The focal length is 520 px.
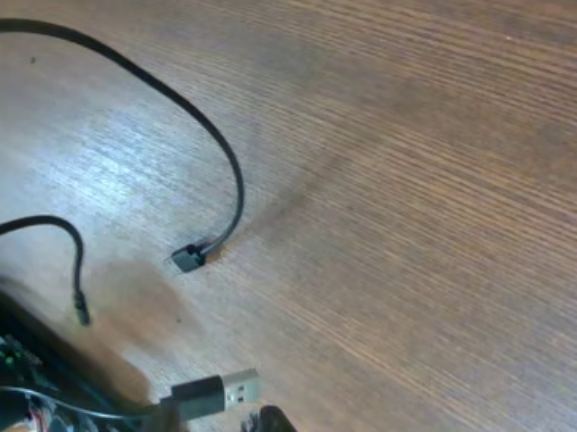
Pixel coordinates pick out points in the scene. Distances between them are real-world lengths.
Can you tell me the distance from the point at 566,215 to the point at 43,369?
0.368 m

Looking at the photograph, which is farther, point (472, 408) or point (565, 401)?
point (472, 408)

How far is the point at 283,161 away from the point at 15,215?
10.25 inches

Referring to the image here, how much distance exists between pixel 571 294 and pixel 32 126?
34.4 centimetres

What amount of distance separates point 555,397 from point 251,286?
0.151 metres

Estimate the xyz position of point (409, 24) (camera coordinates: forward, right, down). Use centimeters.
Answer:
(21.9, 4.8, -7.7)

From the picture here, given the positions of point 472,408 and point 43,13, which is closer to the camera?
point 472,408

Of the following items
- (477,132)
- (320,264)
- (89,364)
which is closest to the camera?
(477,132)

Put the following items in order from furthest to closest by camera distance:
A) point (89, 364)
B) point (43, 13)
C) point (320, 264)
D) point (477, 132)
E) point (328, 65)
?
point (89, 364)
point (43, 13)
point (320, 264)
point (328, 65)
point (477, 132)

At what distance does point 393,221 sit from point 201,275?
12.5 cm

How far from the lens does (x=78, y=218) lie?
356mm

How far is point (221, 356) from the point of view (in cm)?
31.5

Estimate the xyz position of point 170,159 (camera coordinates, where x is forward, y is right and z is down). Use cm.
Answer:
(30.0, -7.0, -3.3)

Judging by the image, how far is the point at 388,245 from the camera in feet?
0.803

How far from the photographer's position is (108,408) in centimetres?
37.2

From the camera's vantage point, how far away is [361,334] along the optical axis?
0.262 m

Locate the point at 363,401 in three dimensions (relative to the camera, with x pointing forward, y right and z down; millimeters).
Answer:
(270, 38, 96)

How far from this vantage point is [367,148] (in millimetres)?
239

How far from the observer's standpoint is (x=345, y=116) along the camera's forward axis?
9.49 inches

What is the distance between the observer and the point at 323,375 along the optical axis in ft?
0.916

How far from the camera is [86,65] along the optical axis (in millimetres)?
317

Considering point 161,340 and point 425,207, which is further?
point 161,340

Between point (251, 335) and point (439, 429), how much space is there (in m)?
0.109
